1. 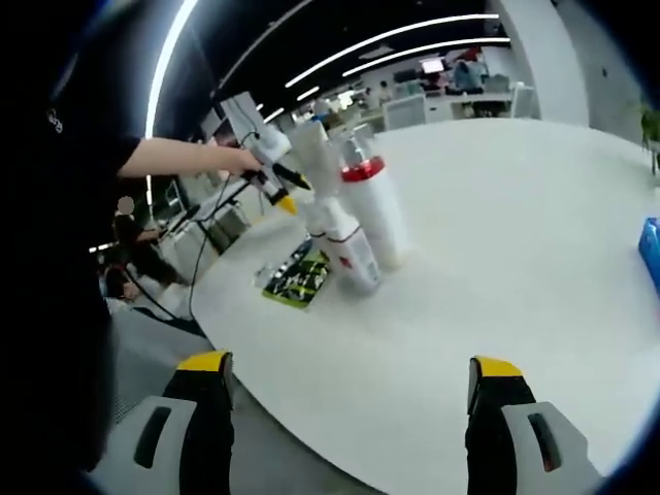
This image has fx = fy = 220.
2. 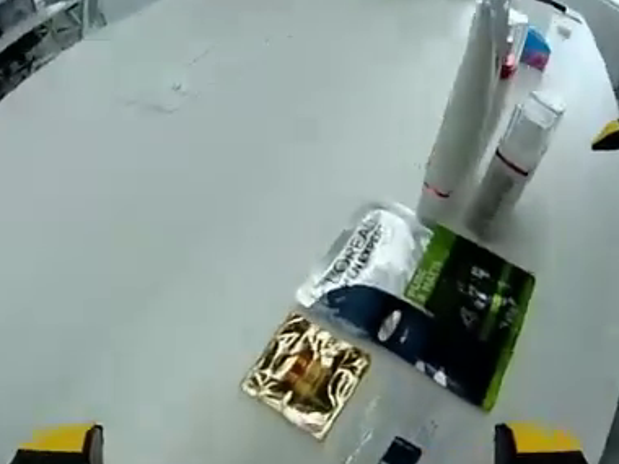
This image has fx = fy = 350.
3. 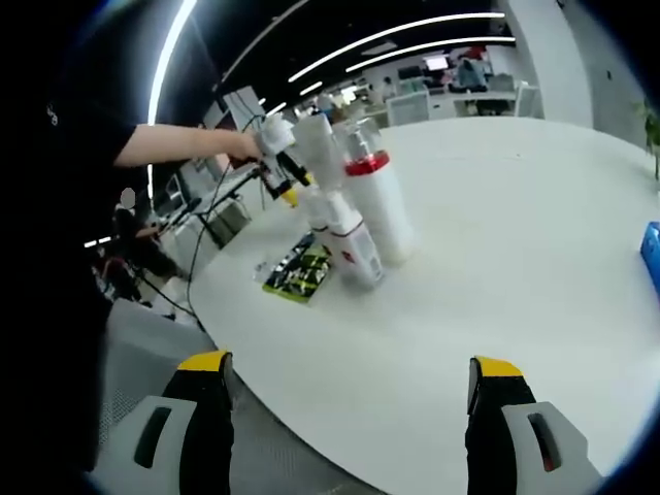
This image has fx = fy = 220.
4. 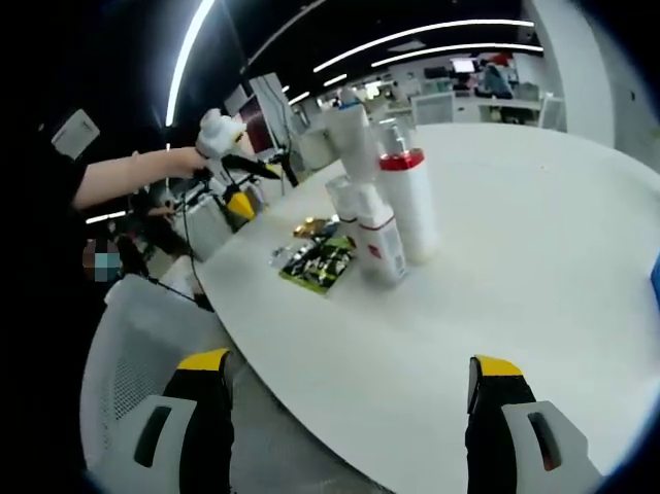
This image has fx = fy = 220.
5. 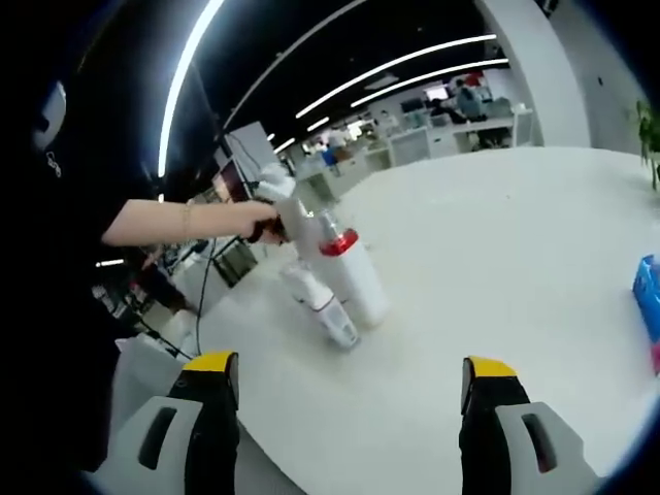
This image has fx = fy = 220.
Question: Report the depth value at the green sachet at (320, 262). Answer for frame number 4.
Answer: 31.6 cm

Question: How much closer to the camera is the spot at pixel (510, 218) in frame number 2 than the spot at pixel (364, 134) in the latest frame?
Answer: 431.3 cm

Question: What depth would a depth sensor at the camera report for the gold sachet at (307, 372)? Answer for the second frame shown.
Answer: 20.6 cm

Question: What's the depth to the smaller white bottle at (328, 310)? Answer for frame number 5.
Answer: 22.5 cm

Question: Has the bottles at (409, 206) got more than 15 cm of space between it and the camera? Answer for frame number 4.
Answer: yep

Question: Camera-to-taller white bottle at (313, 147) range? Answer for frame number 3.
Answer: 20.9 cm

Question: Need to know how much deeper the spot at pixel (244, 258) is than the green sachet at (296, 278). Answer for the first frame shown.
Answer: 15.7 cm

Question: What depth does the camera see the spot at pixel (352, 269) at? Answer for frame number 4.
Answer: 28.4 cm

